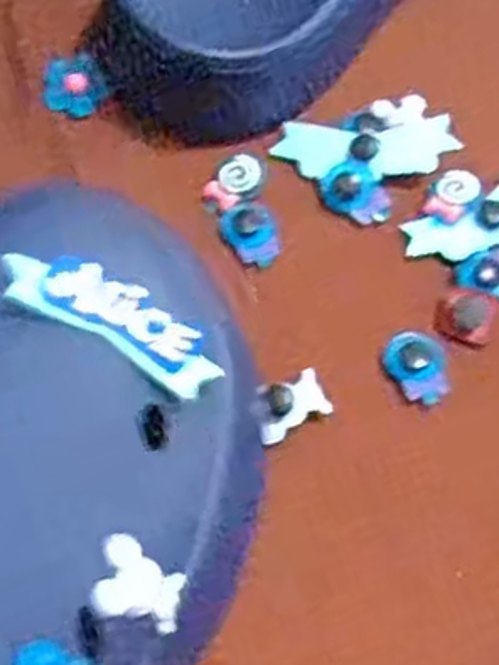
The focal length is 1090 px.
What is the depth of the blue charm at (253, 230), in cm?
38.7
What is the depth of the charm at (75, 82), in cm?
42.1
